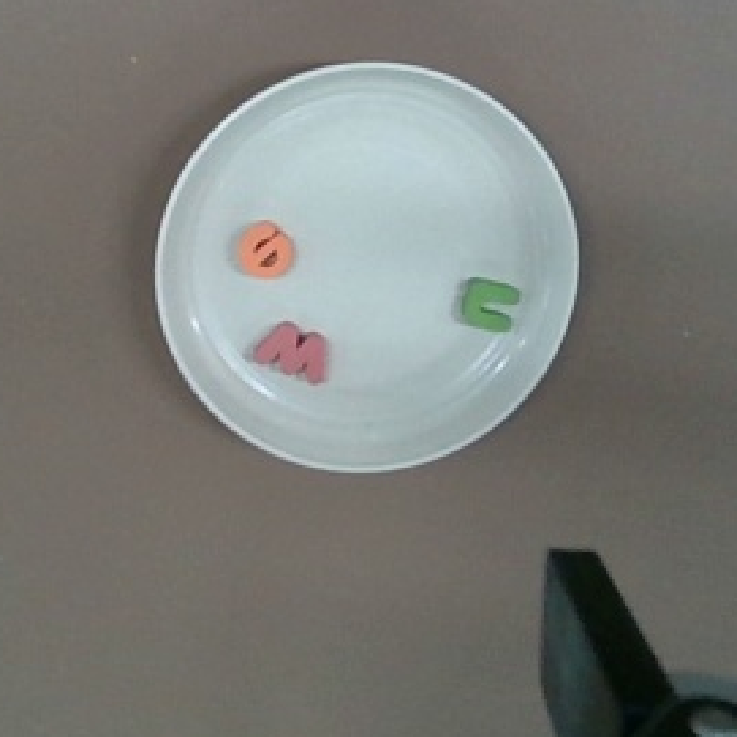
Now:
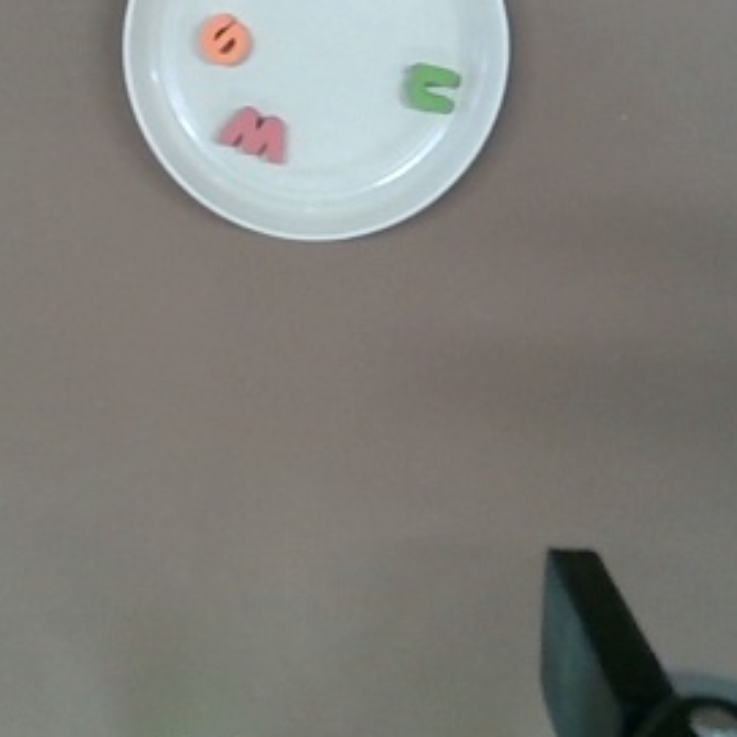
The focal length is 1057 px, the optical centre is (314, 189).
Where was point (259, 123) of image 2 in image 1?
[300, 341]
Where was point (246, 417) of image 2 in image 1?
[267, 656]
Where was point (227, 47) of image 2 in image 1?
[268, 259]
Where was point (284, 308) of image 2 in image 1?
[315, 538]
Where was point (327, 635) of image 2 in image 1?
out of view
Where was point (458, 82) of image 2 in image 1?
[517, 299]
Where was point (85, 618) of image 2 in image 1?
out of view
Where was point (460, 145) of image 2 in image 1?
[520, 370]
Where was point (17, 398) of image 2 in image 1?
[7, 638]
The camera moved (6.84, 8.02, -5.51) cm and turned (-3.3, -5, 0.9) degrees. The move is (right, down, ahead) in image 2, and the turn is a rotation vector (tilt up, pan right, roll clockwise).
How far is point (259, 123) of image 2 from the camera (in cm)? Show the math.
Match in image 1: (300, 341)
Lens distortion: small
Corrected for the turn = (300, 341) rotated by (3.3, 5, -0.9) degrees = (394, 279)
Shift in y = 279 − 123 = 156 px
Pixels from centre = 279 − 189 = 90 px
Depth = (focal length × move down − pixels from centre × move ahead) ÷ shift = (1057 × 8.02 − 90 × (-5.51)) ÷ 156 = (8477.14 − (-495.9)) ÷ 156 = 8973.04 ÷ 156 = 57.5 cm
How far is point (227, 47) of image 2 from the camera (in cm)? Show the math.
Match in image 1: (268, 259)
Lens distortion: small
Corrected for the turn = (268, 259) rotated by (3.3, 5, -0.9) degrees = (361, 198)
Shift in y = 198 − 47 = 151 px
Pixels from centre = 198 − 189 = 9 px
Depth = (focal length × move down − pixels from centre × move ahead) ÷ shift = (1057 × 8.02 − 9 × (-5.51)) ÷ 151 = (8477.14 − (-49.59)) ÷ 151 = 8526.73 ÷ 151 = 56.5 cm
